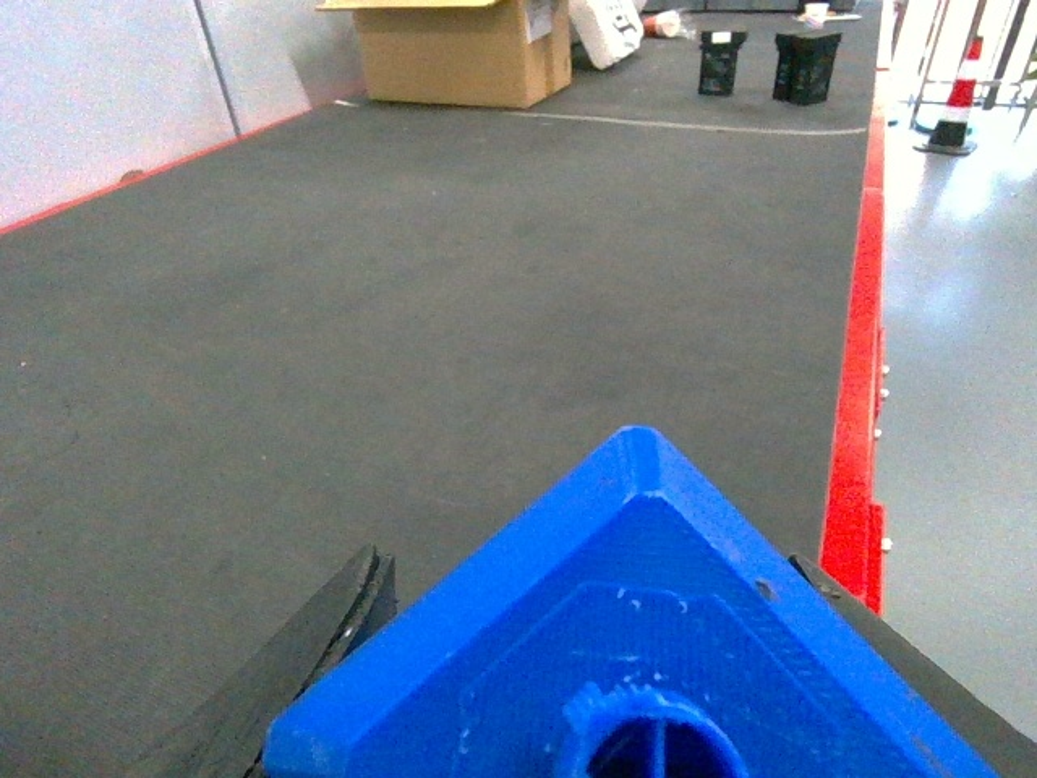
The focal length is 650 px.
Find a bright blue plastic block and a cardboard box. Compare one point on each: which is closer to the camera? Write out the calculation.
Bright blue plastic block: at (627, 636), depth ≈ 6.3 cm
Cardboard box: at (520, 41), depth ≈ 142.5 cm
Comparison: 6.3 < 142.5
Closer: bright blue plastic block
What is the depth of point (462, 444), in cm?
56.9
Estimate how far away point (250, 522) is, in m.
0.507
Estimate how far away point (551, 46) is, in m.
1.548
